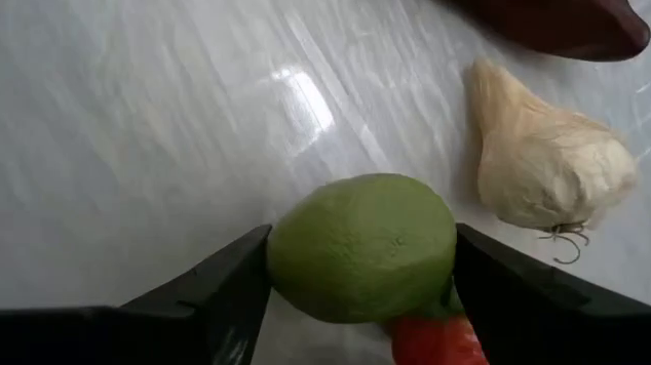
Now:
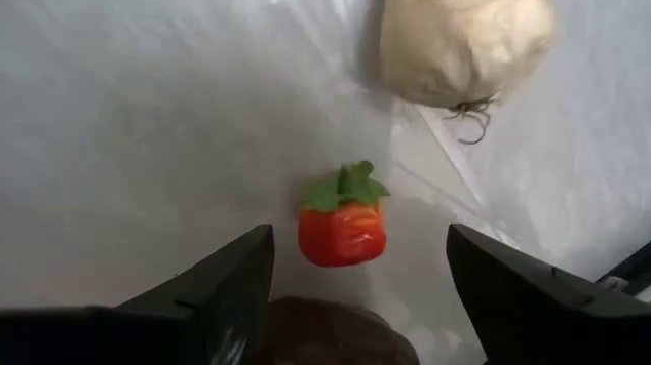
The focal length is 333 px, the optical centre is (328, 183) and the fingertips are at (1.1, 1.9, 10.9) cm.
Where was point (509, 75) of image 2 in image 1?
[604, 203]
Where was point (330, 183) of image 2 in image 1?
[437, 292]
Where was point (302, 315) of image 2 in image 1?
out of view
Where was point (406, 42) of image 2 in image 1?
[517, 168]
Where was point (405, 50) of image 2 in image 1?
[516, 174]
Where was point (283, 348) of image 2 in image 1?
out of view
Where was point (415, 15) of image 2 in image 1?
[524, 150]
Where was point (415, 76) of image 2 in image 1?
[523, 196]
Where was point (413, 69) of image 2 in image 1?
[522, 190]
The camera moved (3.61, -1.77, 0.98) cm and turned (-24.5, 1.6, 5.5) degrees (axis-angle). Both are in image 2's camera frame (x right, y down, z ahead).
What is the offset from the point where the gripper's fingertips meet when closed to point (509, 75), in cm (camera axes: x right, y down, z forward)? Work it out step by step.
Same point in image 1: (604, 203)
Lens distortion: small
With the camera's turn undone = (604, 203) rotated by (24.5, -1.6, -5.5) degrees = (605, 27)
Parallax in x = 605 - 509 = 96 px
Pixels from centre = 605 - 328 = 277 px
Depth = (focal length × move right - pixels from centre × move ahead) / parallax = (333 × 3.61 - 277 × 0.98) / 96 = (1202.13 - 271.46) / 96 = 930.67 / 96 = 9.7 cm
Right of the camera = (x - centre x) × depth / focal length = (509 - 328) × 9.7 / 333 = 5.3 cm
Down from the camera = (y - centre y) × depth / focal length = (75 - 183) × 9.7 / 333 = -3.1 cm
From the fingertips = (right, down, depth) - fingertips = (5.3, -3.1, 9.7) - (1.1, 1.9, 10.9) = (4.2, -5.0, -1.2) cm
Between the fingers? no
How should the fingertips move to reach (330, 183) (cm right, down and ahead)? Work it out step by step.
Same point in image 1: (437, 292)
Lens distortion: small
With the camera's turn undone = (437, 292) rotated by (24.5, -1.6, -5.5) degrees = (426, 136)
Parallax in x = 426 - 330 = 96 px
Pixels from centre = 426 - 328 = 98 px
Depth = (focal length × move right - pixels from centre × move ahead) / parallax = (333 × 3.61 - 98 × 0.98) / 96 = (1202.13 - 96.04) / 96 = 1106.09 / 96 = 11.5 cm
Right of the camera = (x - centre x) × depth / focal length = (330 - 328) × 11.5 / 333 = 0.1 cm
Down from the camera = (y - centre y) × depth / focal length = (183 - 183) × 11.5 / 333 = 0.0 cm
From the fingertips = (right, down, depth) - fingertips = (0.1, 0.0, 11.5) - (1.1, 1.9, 10.9) = (-1.0, -1.9, 0.6) cm
Between the fingers? maybe
